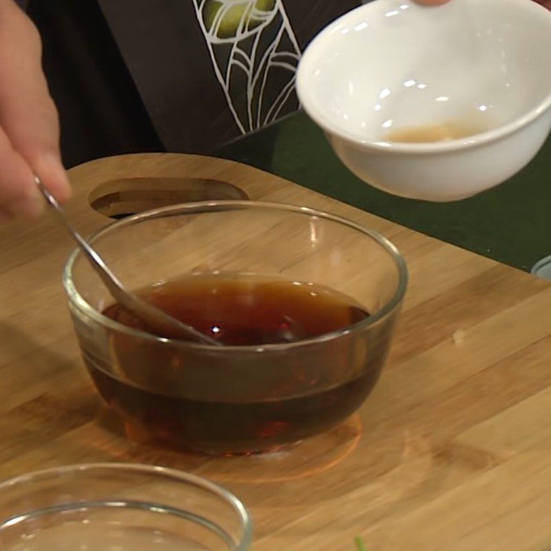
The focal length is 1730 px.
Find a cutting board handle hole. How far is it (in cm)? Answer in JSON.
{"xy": [157, 193], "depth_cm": 93.5}
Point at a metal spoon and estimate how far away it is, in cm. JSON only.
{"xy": [120, 292], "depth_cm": 72.3}
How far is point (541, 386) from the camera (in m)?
0.742
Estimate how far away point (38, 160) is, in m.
0.734
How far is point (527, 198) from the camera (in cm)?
95.7
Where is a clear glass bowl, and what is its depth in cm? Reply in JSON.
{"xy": [237, 375], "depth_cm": 67.1}
